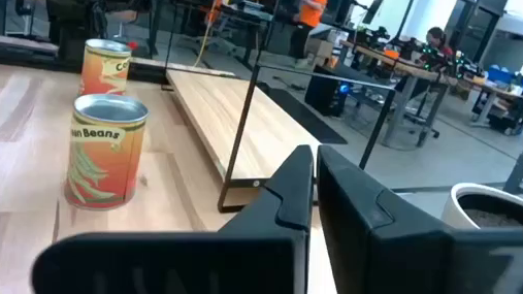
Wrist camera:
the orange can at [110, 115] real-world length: 11.2 centimeters
